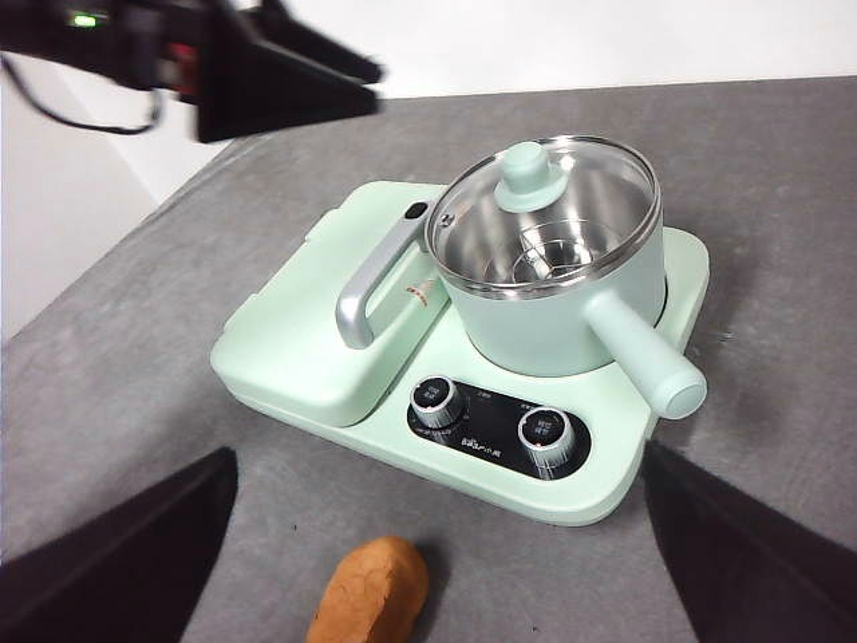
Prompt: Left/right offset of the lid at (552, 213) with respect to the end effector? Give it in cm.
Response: right: 7.7 cm

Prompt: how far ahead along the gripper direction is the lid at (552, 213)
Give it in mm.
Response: ~305 mm

